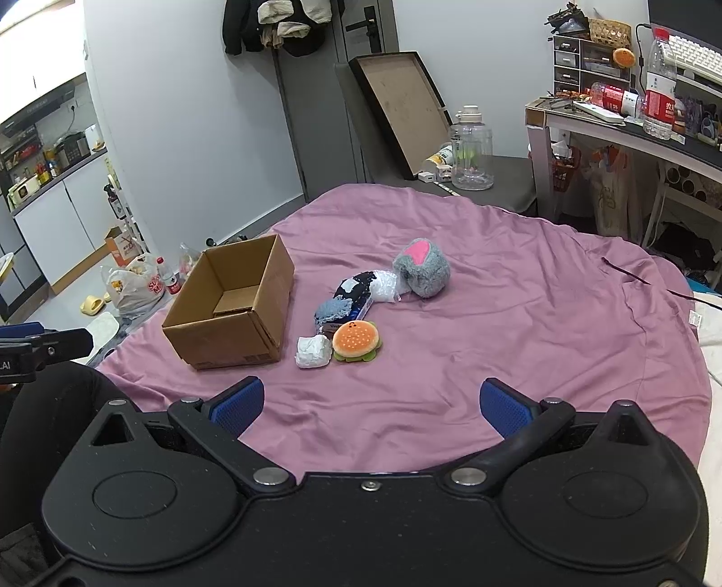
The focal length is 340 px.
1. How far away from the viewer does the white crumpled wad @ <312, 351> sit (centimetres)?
40.5 cm.
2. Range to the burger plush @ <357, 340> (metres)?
0.407 m.
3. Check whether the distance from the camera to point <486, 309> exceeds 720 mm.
No.
